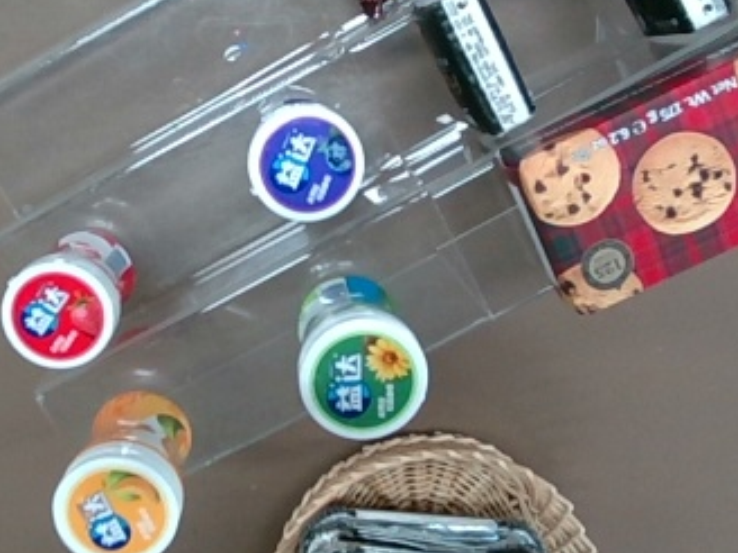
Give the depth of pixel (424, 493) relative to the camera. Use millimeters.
618 millimeters or so.

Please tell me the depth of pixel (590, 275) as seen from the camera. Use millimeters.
The camera is 413 millimeters from pixel (590, 275).

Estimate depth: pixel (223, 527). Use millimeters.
Approximately 627 millimeters.

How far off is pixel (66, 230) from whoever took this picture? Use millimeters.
About 543 millimeters from the camera.

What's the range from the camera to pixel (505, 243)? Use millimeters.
577 millimeters from the camera.

